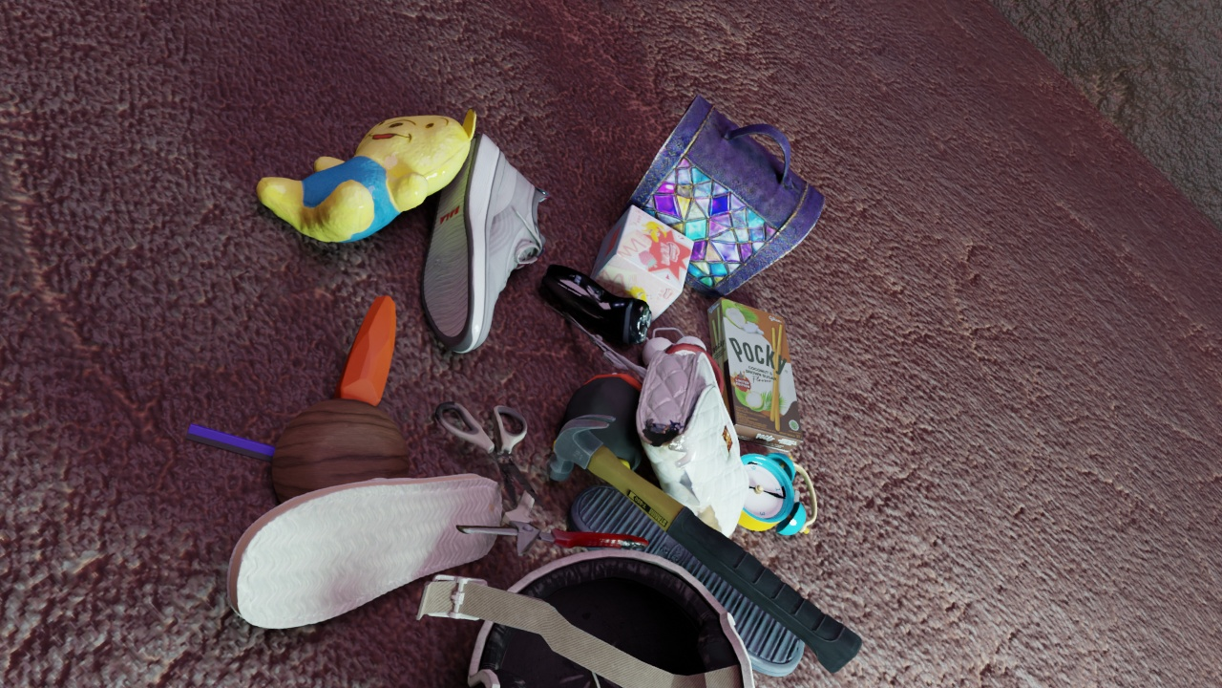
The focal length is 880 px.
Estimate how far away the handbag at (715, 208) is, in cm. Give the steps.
Edges: (691, 102), (795, 247)
True size across the line of sight ≈ 22.6 cm
Apparent size = √((795 − 691)² + (247 − 102)²) = 178 px
Depth = focal length × true size ÷ apparent size = 880 × 22.6 ÷ 178 = 111.7 cm
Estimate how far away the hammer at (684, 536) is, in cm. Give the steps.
Edges: (559, 431), (831, 671)
True size across the line of sight ≈ 33.6 cm
Apparent size = √((831 − 559)² + (671 − 431)²) = 363 px
Depth = focal length × true size ÷ apparent size = 880 × 33.6 ÷ 363 = 81.5 cm
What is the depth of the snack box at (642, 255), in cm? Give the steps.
Edges: (603, 238), (682, 289)
True size across the line of sight ≈ 11.5 cm
Apparent size = √((682 − 603)² + (289 − 238)²) = 94 px
Depth = focal length × true size ÷ apparent size = 880 × 11.5 ÷ 94 = 107.7 cm
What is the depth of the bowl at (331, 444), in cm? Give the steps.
Edges: (270, 469), (405, 441)
True size across the line of sight ≈ 11.9 cm
Apparent size = √((405 − 270)² + (469 − 441)²) = 138 px
Depth = focal length × true size ÷ apparent size = 880 × 11.9 ÷ 138 = 75.9 cm
